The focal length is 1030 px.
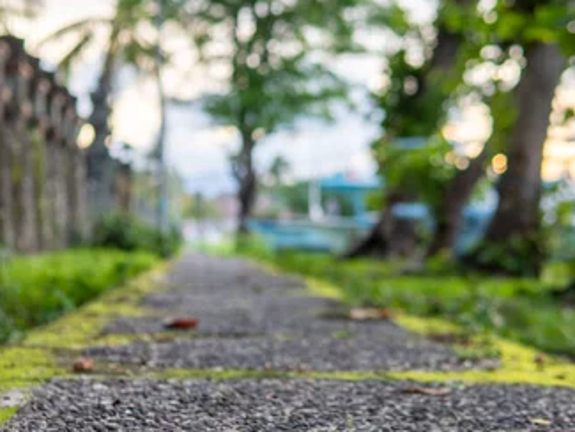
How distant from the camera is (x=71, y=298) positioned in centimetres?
565

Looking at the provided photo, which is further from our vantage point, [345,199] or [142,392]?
[345,199]

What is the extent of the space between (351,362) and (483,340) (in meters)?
0.79

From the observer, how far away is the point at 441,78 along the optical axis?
1080 cm

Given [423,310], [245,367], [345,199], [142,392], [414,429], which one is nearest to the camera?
[414,429]

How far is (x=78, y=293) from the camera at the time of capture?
6013mm

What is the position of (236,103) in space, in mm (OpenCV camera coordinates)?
(-1288, -2822, 25962)

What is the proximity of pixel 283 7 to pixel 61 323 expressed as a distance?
22.9m

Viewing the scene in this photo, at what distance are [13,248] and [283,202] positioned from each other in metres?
56.2

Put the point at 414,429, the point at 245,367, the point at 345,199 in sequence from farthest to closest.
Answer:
the point at 345,199, the point at 245,367, the point at 414,429

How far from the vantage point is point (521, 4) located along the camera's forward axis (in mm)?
7295

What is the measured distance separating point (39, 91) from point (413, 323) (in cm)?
1062

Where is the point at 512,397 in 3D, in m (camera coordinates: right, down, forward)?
(0.53, 0.43, 2.44)

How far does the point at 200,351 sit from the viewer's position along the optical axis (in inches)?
128

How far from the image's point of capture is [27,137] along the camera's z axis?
41.8 ft

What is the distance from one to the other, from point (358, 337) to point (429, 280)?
5101 millimetres

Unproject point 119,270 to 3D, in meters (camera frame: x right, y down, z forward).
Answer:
(-1.33, 0.43, 8.17)

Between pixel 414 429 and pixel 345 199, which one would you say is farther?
pixel 345 199

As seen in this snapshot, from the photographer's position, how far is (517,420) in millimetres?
2139

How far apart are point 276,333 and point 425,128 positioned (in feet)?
29.5

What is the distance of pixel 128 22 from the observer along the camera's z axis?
81.4 ft

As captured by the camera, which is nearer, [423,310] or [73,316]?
[73,316]

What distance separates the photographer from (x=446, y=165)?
11060 mm
